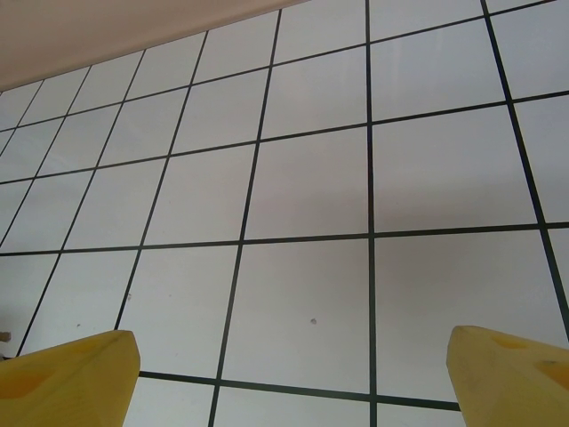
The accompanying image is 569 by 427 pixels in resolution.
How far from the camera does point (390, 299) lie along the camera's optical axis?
21.6cm

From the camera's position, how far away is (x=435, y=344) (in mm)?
197

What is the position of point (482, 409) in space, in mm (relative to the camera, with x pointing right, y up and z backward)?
(44, -43, -77)

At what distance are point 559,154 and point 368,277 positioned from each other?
14.5 centimetres

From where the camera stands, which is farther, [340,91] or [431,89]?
[340,91]

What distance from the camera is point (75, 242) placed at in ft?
1.124

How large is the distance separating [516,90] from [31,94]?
0.636 m

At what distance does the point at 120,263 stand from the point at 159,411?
0.131 meters

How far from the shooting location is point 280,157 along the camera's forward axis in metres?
0.302

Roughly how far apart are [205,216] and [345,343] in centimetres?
15.6

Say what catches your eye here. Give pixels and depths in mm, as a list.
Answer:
- white tiled floor [302,178]: 283 mm

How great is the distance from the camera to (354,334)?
214mm

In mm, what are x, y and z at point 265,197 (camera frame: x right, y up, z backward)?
(-15, 16, -287)

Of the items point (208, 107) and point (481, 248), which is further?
point (208, 107)

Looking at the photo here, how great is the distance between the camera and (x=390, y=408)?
0.190 m

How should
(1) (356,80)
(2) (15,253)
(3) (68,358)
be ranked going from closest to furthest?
1. (3) (68,358)
2. (1) (356,80)
3. (2) (15,253)

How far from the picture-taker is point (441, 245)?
0.725 feet

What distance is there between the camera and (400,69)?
302 mm
